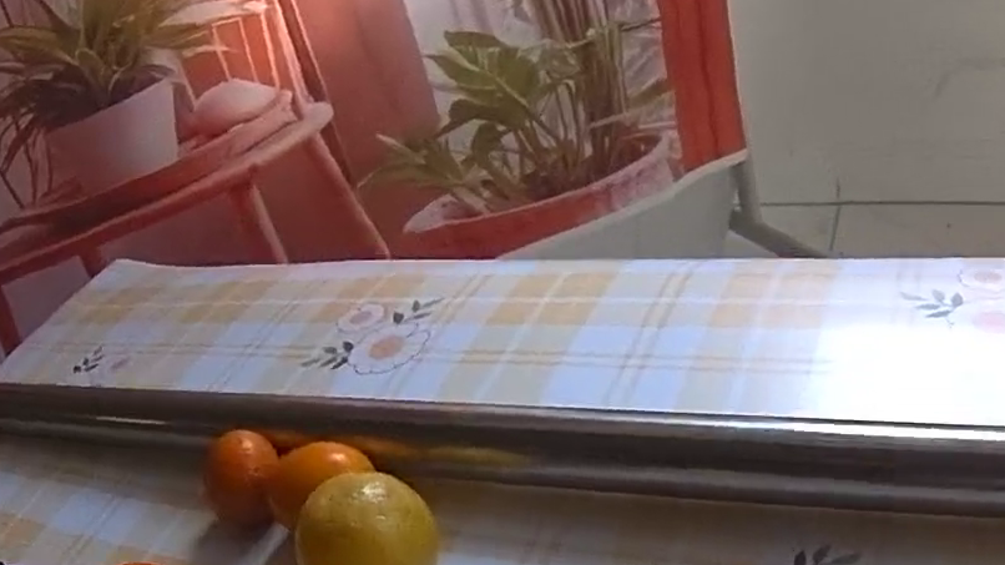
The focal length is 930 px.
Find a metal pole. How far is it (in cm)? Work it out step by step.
Location: (632, 454)
Endpoints: (720, 499), (724, 414)
Size in pixels = sqrt((724 - 720)^2 + (499 - 414)^2) = 85 px
Real size ≈ 2.7 cm
Depth = focal length * real size / size in pixels = 930 * 2.7 / 85 = 29.5 cm
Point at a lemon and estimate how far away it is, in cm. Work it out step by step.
Location: (369, 538)
Endpoints: (297, 558), (435, 524)
Size in pixels = sqrt((435 - 297)^2 + (558 - 524)^2) = 142 px
Real size ≈ 4.6 cm
Depth = focal length * real size / size in pixels = 930 * 4.6 / 142 = 30.1 cm
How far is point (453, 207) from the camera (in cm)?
106.0
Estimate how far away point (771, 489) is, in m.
0.282
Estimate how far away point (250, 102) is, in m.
0.896
